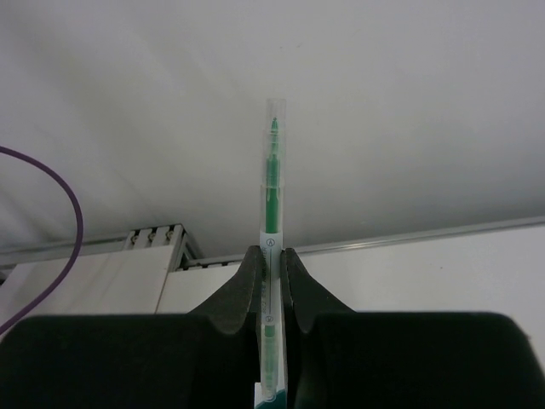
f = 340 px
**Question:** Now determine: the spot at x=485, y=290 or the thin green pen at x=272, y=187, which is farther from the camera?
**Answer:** spot at x=485, y=290

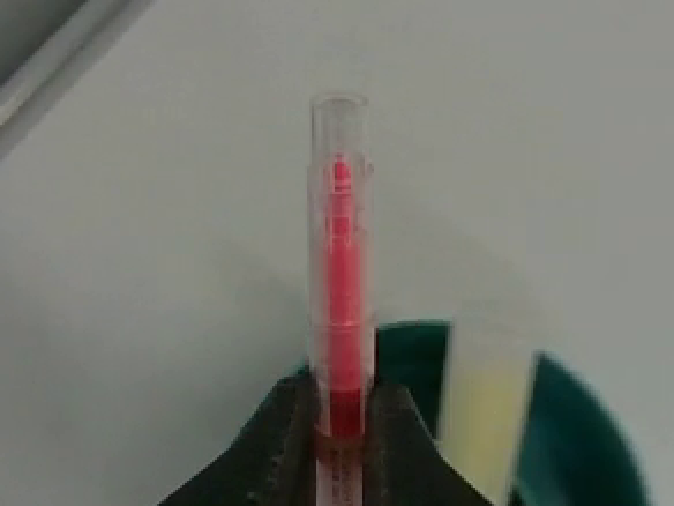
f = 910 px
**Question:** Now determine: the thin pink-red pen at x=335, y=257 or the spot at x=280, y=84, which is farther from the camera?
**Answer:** spot at x=280, y=84

